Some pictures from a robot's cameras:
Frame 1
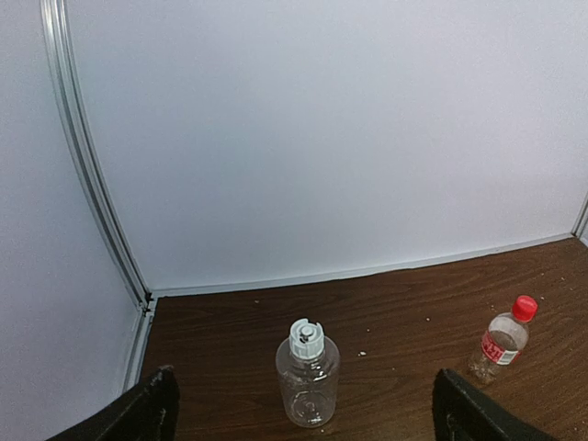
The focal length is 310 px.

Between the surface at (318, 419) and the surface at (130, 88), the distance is 53 centimeters.
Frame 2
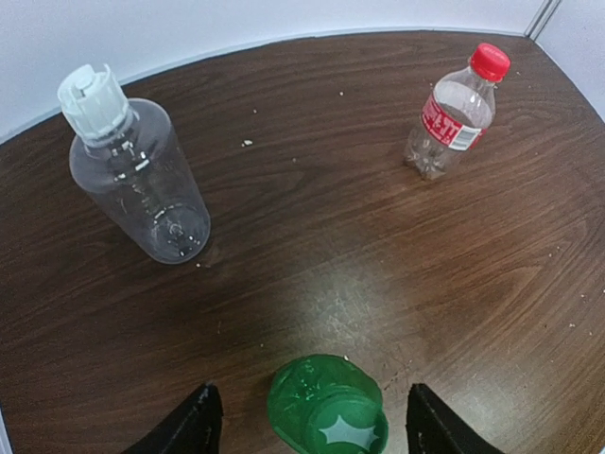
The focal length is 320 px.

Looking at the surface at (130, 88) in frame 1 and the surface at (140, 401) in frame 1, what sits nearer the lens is the surface at (140, 401) in frame 1.
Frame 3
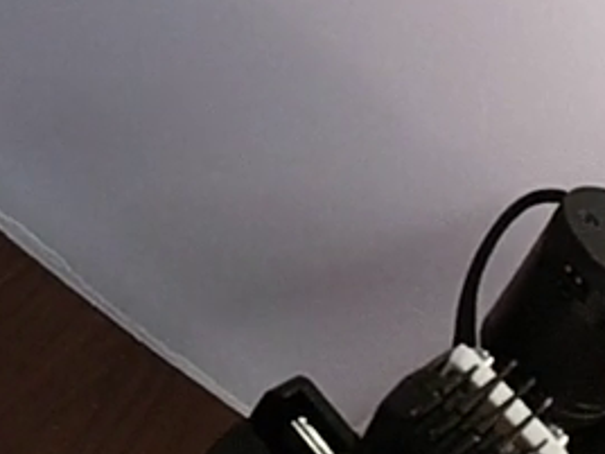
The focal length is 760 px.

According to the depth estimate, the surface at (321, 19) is 65 centimeters from the camera.
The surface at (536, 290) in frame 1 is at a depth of 52 centimeters.
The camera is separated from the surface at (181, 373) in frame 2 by 23 centimeters.
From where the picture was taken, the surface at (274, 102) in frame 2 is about 35 centimeters away.
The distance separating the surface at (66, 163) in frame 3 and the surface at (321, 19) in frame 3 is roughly 29 centimeters.
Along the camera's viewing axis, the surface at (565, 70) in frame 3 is 63 centimeters out.
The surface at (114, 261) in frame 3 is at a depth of 75 centimeters.
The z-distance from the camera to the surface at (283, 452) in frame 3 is 22 centimeters.
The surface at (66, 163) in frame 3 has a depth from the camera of 73 centimeters.
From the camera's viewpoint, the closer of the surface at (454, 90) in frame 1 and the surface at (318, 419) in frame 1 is the surface at (318, 419) in frame 1.
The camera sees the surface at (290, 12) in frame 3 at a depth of 65 centimeters.
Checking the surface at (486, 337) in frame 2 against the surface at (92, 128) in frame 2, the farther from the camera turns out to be the surface at (486, 337) in frame 2.
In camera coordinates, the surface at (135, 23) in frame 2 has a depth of 30 centimeters.
